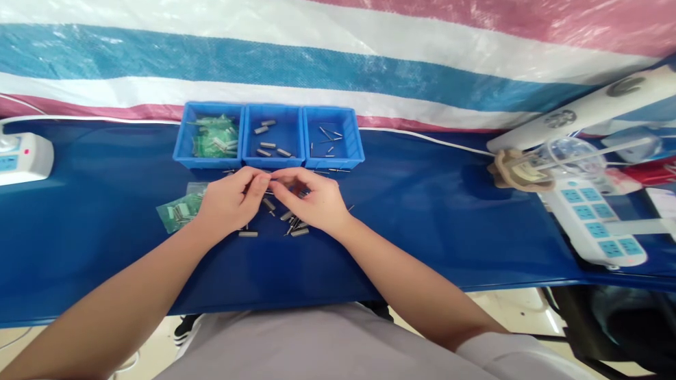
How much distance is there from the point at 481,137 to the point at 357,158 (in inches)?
14.56

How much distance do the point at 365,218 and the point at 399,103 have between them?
16.82 inches

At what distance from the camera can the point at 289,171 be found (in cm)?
27.1

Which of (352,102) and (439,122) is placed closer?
(352,102)

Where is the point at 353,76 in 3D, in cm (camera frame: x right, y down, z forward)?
(2.1, -23.4, 34.3)

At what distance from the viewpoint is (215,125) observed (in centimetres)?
30.0

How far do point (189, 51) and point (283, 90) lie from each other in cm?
14.3

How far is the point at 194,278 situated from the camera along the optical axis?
290 mm

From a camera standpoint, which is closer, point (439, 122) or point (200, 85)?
point (200, 85)

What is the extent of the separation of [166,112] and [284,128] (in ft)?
0.693

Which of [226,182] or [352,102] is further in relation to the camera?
[352,102]

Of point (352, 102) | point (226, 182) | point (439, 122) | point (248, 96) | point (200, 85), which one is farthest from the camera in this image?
point (439, 122)

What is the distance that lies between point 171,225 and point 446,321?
392 millimetres

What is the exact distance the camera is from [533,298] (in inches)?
51.15

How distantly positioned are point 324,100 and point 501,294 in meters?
1.487

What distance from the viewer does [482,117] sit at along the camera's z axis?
0.468m

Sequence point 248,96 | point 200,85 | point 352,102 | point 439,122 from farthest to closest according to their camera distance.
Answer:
point 439,122
point 352,102
point 248,96
point 200,85

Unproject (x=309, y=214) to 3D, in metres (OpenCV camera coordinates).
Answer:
(-0.039, 0.041, 0.274)

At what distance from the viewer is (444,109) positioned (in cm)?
43.9

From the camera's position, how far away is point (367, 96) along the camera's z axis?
0.399 metres

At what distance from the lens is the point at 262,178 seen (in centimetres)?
25.3

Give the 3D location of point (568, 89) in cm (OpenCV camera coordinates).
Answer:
(37.6, -22.4, 43.7)

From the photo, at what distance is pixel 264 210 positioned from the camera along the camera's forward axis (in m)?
0.330
